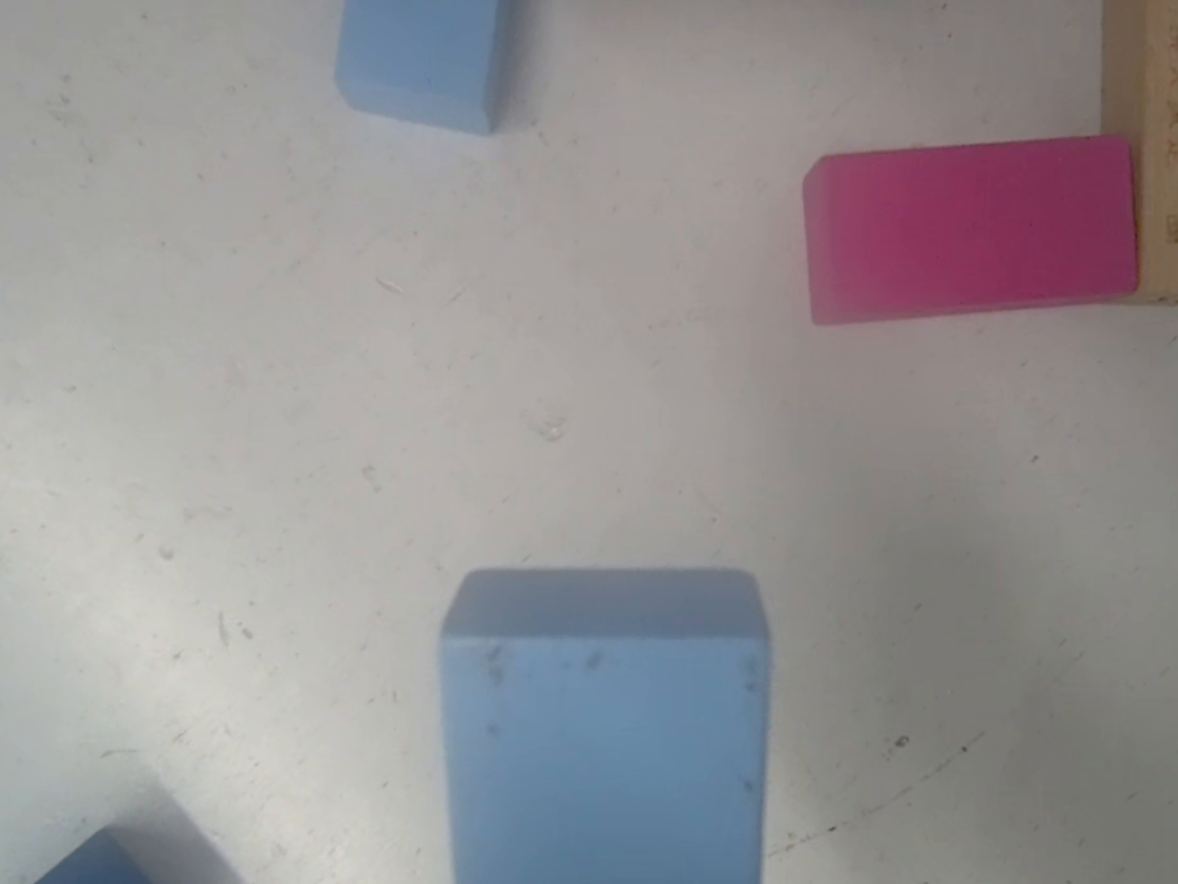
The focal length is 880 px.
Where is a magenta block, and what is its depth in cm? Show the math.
Location: (952, 230)
Edges: (807, 241), (1134, 216)
Span in pixels = √((1134 − 807)² + (241 − 216)²) = 328 px
True span ≈ 5.9 cm
Depth = focal length × true span ÷ span in pixels = 880 × 5.9 ÷ 328 = 15.8 cm
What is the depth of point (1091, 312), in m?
0.18
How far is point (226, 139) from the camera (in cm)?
17.0
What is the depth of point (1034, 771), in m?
0.18
